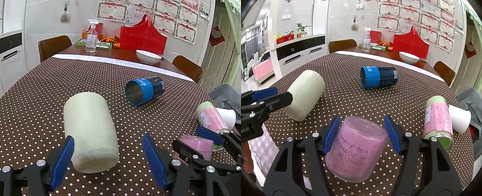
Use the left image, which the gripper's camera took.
depth of the white bowl located at (148,56)	28.4 inches
sensor-to-cream cup located at (90,132) distance	5.7 inches
camera-to-spot at (157,70) distance	26.4 inches
the spot at (41,36) camera range	42.0 inches
depth at the spot at (50,96)	11.8 inches
camera-to-spot at (157,60) distance	29.8 inches
